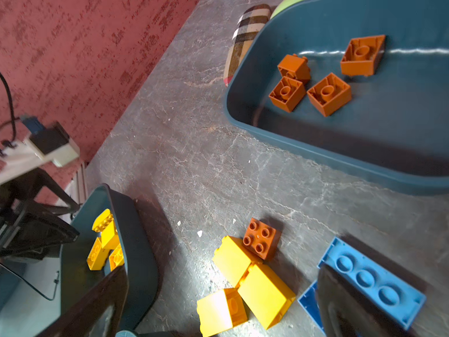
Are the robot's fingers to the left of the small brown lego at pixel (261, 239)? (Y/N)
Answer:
Y
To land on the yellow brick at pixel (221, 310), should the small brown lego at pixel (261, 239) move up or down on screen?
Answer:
down
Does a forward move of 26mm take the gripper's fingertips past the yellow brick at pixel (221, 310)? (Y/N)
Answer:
N
